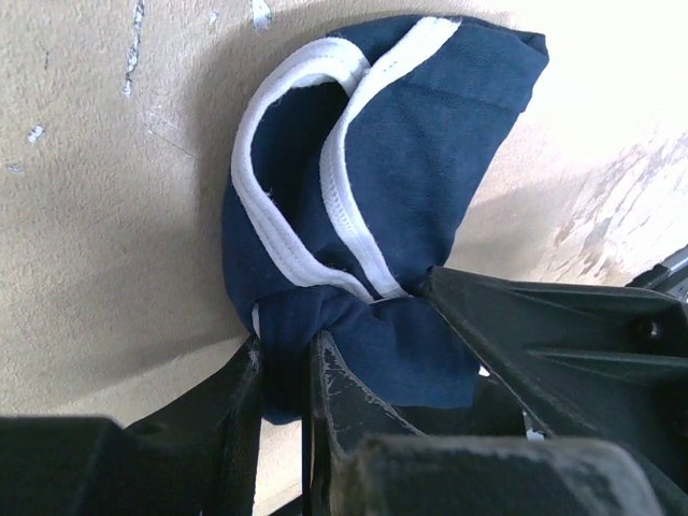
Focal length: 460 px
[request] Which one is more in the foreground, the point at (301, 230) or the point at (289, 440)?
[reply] point at (301, 230)
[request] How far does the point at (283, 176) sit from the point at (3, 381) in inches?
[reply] 3.4
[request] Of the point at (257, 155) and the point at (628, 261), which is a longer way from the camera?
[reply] point at (628, 261)
